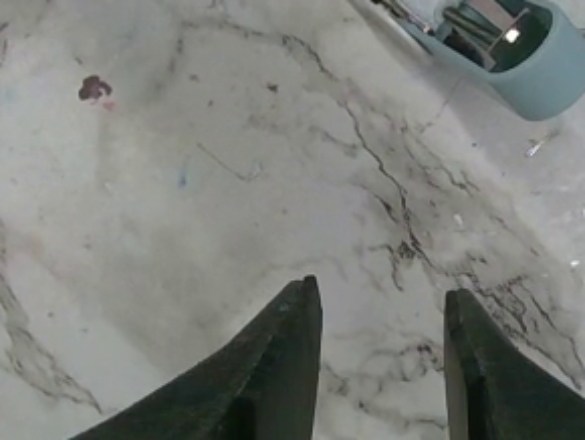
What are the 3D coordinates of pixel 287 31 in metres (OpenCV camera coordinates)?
(-0.001, -0.055, 0.234)

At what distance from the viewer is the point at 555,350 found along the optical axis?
23.0 centimetres

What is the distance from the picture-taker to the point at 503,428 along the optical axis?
80mm

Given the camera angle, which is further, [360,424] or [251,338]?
[360,424]

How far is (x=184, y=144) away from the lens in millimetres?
243

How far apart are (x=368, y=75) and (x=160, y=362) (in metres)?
0.107

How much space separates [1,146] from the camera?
252mm

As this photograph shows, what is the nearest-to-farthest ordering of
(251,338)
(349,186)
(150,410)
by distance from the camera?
(150,410) < (251,338) < (349,186)

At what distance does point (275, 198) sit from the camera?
9.44 inches

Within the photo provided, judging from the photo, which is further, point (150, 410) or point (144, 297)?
point (144, 297)

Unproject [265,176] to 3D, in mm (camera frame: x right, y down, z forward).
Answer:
(-7, -13, 240)

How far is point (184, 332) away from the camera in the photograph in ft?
0.815

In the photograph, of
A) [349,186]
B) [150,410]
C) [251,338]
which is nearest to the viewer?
[150,410]

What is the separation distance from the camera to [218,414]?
9.0cm

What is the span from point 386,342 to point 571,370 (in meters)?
0.057

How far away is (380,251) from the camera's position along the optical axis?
0.775 ft

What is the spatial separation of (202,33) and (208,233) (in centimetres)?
5.9

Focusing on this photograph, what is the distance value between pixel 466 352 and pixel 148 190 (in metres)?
0.156

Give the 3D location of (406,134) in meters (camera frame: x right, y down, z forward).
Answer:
(0.034, -0.025, 0.231)

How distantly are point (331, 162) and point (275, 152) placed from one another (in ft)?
0.056

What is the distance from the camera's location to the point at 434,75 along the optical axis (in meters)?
0.228

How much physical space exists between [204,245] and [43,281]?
2.02 inches
